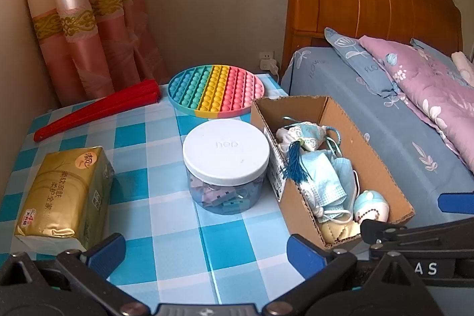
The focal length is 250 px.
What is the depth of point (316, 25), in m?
0.894
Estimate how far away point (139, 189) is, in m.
0.332
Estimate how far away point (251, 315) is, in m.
0.057
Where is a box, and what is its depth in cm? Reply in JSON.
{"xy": [63, 212], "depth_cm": 23.7}
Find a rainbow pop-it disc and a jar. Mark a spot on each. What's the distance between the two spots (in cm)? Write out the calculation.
Rainbow pop-it disc: pixel (215, 90), depth ≈ 47.2 cm
Jar: pixel (226, 153), depth ≈ 27.1 cm
Difference across the image ≈ 14.6 cm
Depth difference = 47.2 - 27.1 = 20.1 cm
Straight-line distance = √(difference across the image² + depth difference²) = √(14.6² + 20.1²) = 24.8 cm
